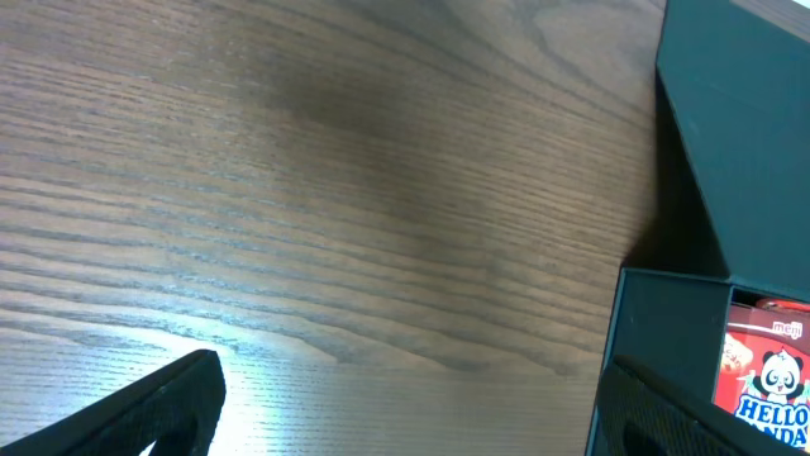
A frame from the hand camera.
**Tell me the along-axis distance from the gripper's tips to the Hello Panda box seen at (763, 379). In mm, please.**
108

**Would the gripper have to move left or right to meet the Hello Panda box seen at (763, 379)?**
right

